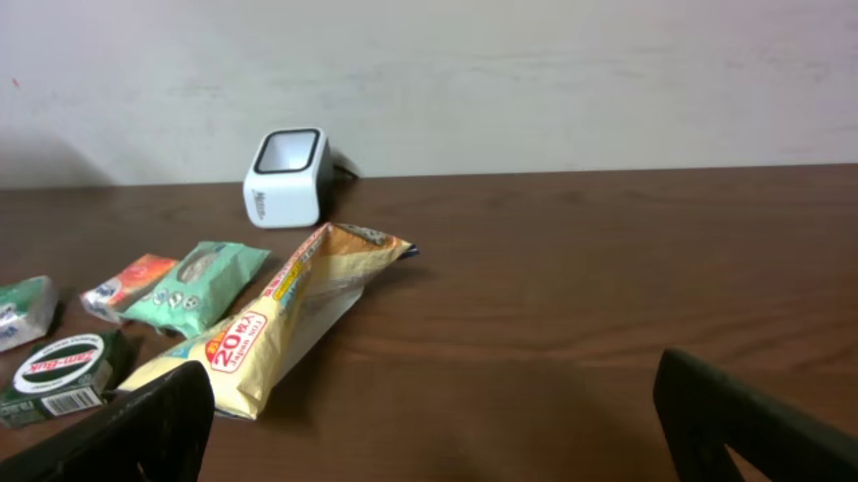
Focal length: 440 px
Panning which way, left or right, would carry the teal packet located at (x=189, y=299) out of view before it ever reaches the centre?
A. left
B. right
-> B
Starting at the middle of the photo, does the path to the yellow snack bag located at (x=255, y=346) head away from or towards the right border?
A. towards
B. away from
-> B
To bring the yellow snack bag located at (x=255, y=346) to the middle of the view, should the viewport pan right or left?
A. left
B. right
-> A
